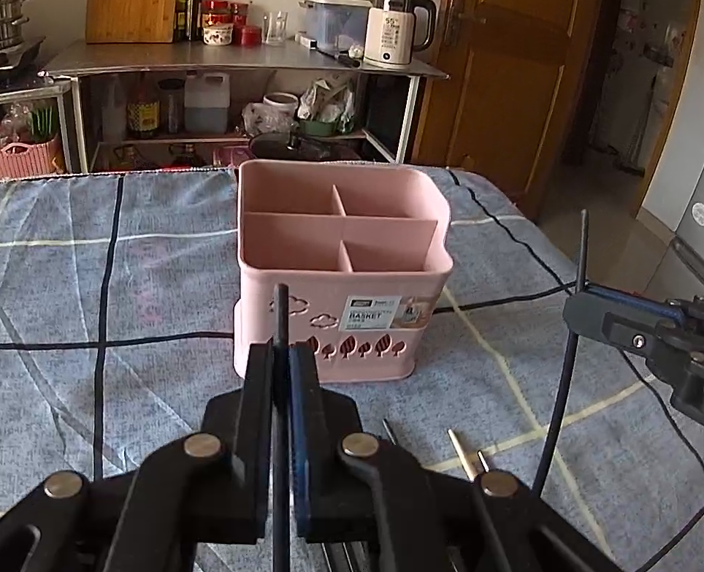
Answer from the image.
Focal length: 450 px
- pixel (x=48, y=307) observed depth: 33.2 centimeters.
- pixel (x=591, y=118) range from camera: 295.0 centimeters.
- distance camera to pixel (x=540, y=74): 155.7 centimeters.
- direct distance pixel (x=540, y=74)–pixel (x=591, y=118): 182.7 centimeters.
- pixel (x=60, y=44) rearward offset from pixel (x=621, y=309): 98.0 centimeters.
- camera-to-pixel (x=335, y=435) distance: 9.2 centimeters.
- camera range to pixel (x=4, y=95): 80.2 centimeters.
